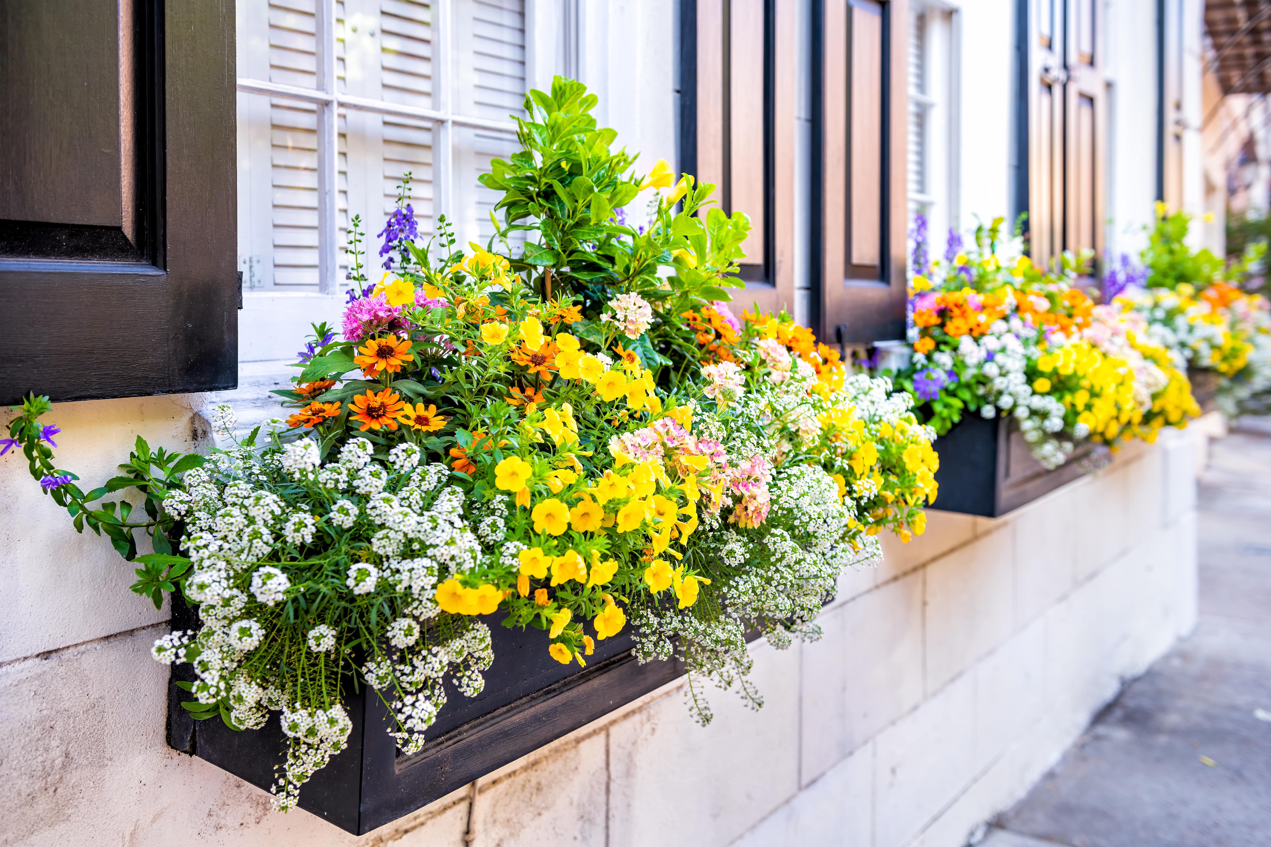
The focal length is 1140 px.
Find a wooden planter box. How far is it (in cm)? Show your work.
Location: (458, 728)
Endpoints: (168, 743), (683, 671)
Apparent size = √((683 - 168)² + (743 - 671)²) = 520 px
True size ≈ 58.0 cm
Distance = focal length × true size / apparent size = 1140 × 58.0 / 520 = 127.2 cm
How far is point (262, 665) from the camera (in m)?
1.131
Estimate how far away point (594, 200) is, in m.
1.399
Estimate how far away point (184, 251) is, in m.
1.215
